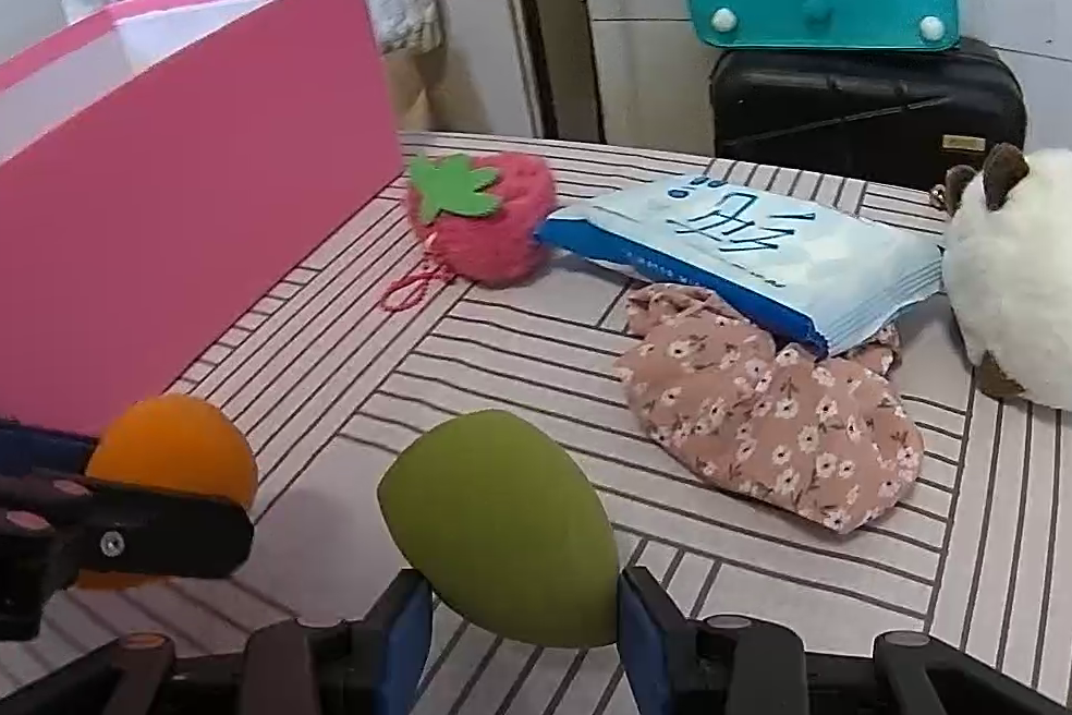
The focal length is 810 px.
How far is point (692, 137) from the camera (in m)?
1.05
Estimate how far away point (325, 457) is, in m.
0.24
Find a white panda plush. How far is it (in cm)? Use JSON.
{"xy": [1051, 253], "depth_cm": 17.3}
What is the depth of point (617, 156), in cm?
35.3
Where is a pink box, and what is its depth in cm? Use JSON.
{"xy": [59, 233], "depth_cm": 22.0}
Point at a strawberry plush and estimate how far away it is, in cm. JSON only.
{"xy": [476, 214], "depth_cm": 26.8}
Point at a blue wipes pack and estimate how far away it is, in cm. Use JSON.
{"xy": [821, 278], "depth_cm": 21.3}
